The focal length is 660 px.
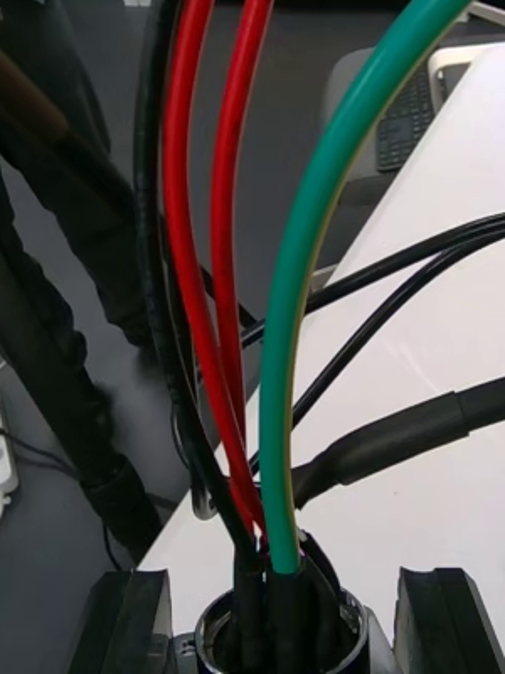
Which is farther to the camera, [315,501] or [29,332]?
[29,332]

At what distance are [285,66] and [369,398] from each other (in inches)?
81.66

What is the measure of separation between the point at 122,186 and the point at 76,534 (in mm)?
552

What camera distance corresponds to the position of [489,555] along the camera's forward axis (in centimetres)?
36.0

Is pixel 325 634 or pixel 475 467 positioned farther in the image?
pixel 475 467

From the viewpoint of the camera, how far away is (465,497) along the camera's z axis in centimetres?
38.5

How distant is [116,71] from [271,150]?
2.691 ft

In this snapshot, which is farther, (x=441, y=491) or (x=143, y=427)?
(x=143, y=427)

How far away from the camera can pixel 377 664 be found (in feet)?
0.31

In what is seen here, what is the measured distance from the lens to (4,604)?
1.00 metres

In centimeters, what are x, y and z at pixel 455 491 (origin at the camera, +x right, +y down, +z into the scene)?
(12.0, 9.1, 38.8)

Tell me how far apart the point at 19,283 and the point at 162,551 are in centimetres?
28.2

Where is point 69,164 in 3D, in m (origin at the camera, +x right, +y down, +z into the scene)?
(-0.212, -0.202, 0.772)

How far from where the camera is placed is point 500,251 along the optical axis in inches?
20.15

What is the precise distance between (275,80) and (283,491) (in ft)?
7.58

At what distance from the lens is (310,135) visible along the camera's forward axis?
1936mm

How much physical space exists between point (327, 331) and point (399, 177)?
0.20m

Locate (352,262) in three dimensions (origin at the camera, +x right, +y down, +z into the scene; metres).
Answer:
(0.083, -0.063, 0.543)

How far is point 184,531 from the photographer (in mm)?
410

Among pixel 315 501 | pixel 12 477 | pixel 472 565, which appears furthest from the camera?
pixel 12 477

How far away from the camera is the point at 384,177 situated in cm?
106.3

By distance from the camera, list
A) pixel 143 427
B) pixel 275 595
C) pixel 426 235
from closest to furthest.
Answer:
pixel 275 595 < pixel 426 235 < pixel 143 427

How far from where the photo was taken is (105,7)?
286.0 centimetres
